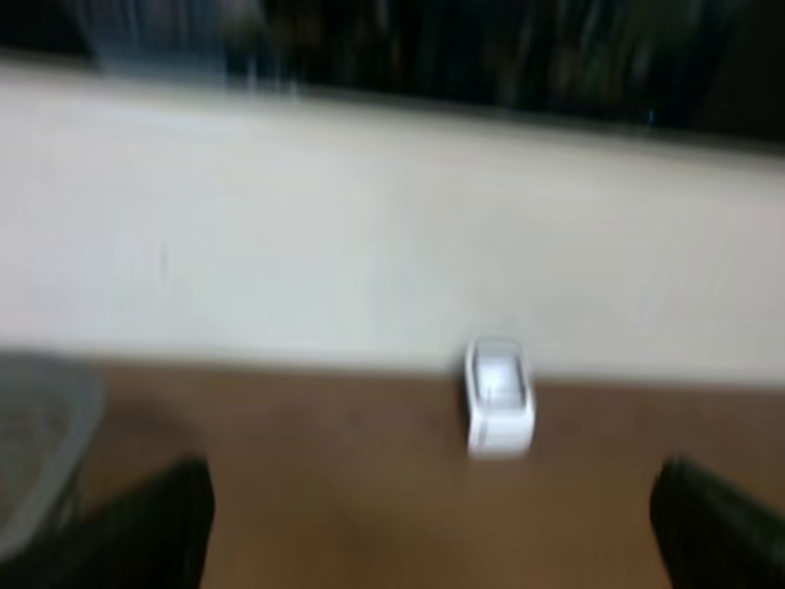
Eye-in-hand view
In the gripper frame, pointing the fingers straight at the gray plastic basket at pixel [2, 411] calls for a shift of 32 centimetres left and 18 centimetres down.
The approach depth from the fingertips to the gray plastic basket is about 24 centimetres.
